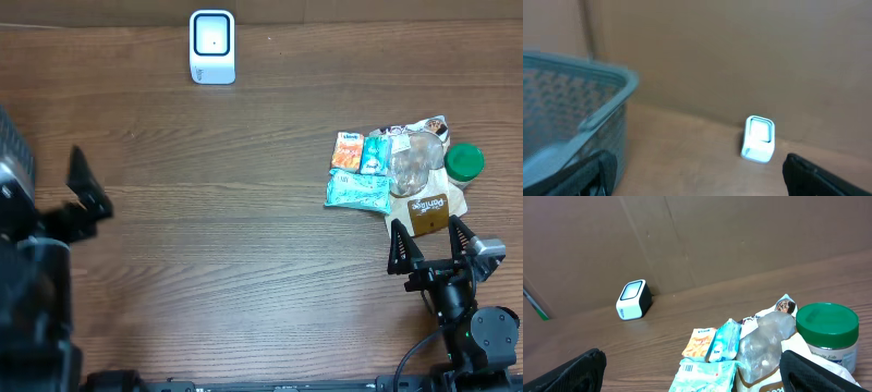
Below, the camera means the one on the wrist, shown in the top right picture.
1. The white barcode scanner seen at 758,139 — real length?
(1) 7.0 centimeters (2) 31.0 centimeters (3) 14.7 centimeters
3
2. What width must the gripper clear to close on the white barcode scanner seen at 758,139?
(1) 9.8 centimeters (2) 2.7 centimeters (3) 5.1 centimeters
1
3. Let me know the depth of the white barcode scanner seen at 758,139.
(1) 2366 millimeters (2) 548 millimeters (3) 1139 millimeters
2
